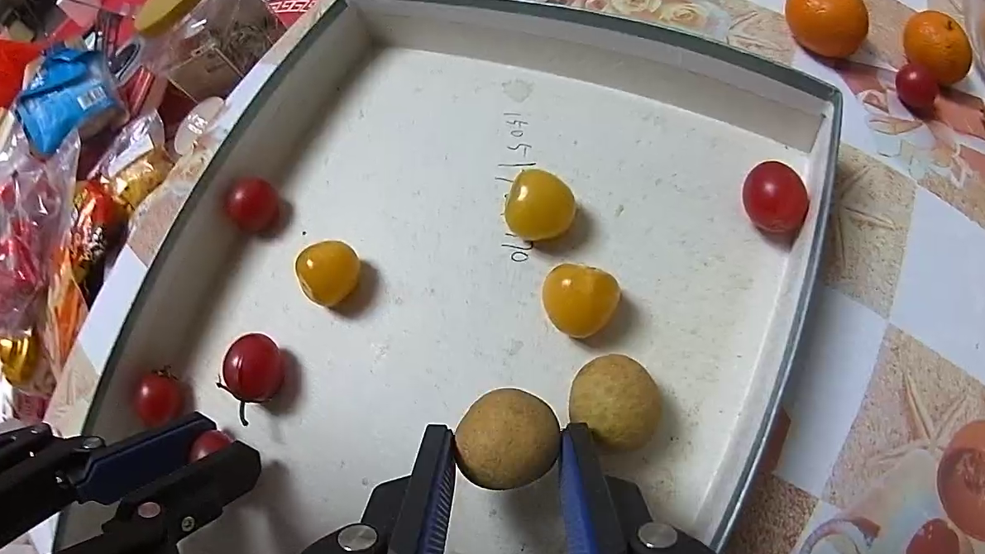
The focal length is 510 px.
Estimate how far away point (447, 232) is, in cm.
17.5
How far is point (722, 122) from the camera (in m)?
0.169
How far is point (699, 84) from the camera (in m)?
0.160
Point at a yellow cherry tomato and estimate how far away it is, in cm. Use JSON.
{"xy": [582, 295], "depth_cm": 13.9}
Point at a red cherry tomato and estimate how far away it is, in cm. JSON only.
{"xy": [775, 198], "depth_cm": 13.8}
